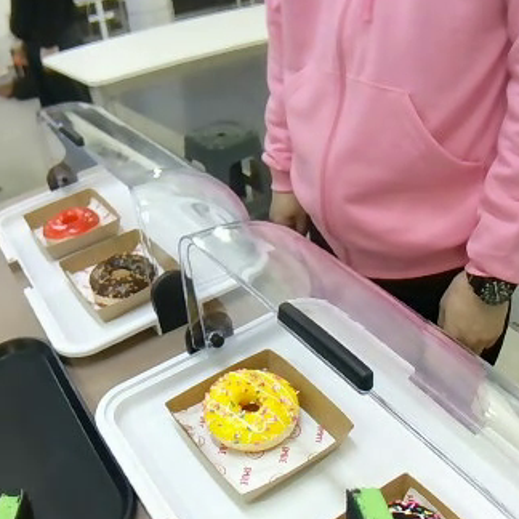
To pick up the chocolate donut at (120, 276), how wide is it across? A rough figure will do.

Something like 86 millimeters.

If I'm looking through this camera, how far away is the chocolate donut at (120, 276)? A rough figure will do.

It's about 739 millimeters away.

